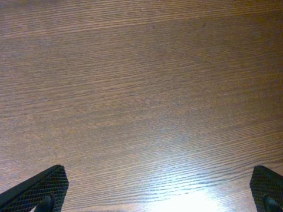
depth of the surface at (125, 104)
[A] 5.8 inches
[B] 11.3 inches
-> B
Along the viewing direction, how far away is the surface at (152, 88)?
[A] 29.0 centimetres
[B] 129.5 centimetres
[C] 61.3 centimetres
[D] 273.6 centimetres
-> A
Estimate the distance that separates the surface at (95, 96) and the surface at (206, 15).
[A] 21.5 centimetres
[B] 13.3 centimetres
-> A
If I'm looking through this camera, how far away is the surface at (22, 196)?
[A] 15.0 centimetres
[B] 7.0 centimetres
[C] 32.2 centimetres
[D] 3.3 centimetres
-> B
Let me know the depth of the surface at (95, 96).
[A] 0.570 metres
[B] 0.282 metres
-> B
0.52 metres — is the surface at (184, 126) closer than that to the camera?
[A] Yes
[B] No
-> A
